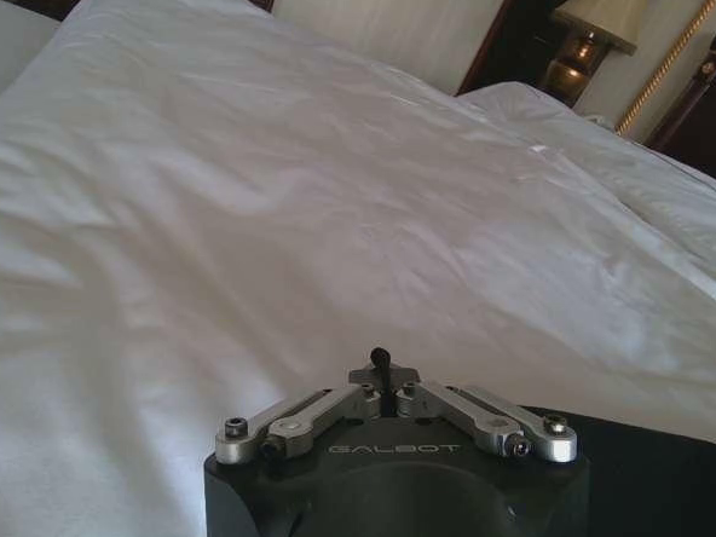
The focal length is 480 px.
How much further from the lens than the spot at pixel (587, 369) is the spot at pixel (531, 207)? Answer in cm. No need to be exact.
Something like 31 cm.
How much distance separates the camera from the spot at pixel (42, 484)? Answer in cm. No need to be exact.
It's about 15 cm away.
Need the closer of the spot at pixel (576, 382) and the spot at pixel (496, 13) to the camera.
The spot at pixel (576, 382).
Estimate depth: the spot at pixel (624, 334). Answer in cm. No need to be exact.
Depth: 49 cm.
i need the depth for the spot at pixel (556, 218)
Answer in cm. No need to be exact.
The spot at pixel (556, 218) sits about 71 cm away.
